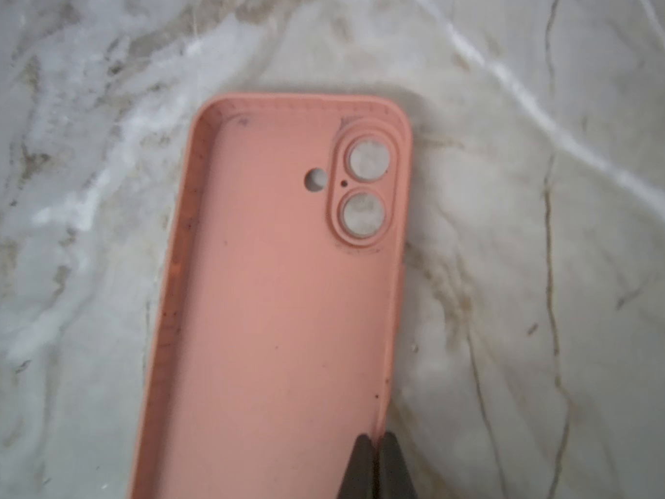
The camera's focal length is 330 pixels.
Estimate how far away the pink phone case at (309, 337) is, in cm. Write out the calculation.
Real size: about 7.7 cm
Opposite edges: (159, 313), (392, 351)
Apparent size = sqrt((392 - 159)^2 + (351 - 313)^2) = 236 px
Distance = focal length * real size / apparent size = 330 * 7.7 / 236 = 10.8 cm
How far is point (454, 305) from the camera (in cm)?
10.1
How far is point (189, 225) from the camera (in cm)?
11.2
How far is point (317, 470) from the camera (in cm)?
9.9
